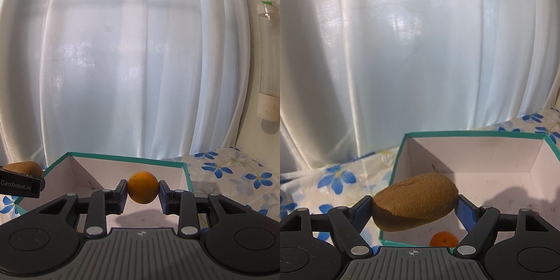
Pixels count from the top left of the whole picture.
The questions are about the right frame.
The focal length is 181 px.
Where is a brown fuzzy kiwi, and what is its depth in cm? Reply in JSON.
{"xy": [415, 202], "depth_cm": 12.0}
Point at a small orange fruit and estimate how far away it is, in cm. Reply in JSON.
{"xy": [444, 239], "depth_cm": 24.3}
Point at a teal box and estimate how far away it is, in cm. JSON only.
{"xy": [485, 134], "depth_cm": 31.0}
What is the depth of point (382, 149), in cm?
44.4
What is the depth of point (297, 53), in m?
0.234
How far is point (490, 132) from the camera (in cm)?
30.5
